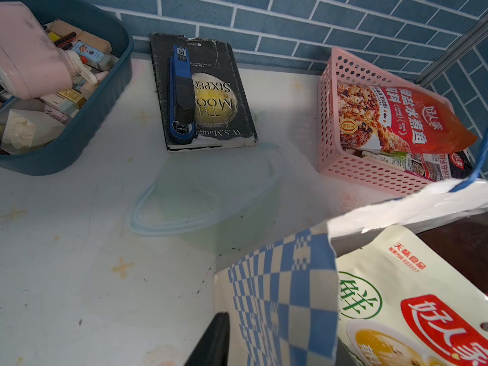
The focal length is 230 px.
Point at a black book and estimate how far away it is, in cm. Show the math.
Position in the image: (222, 114)
Opposite edges: (158, 96), (241, 83)
Span in pixels = √((241 - 158)² + (96 - 83)²) = 84 px
Real span ≈ 14.6 cm
Depth = focal length × real span / span in pixels = 230 × 14.6 / 84 = 40.0 cm
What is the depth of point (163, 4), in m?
0.363
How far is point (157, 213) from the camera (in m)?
0.316
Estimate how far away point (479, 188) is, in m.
0.126
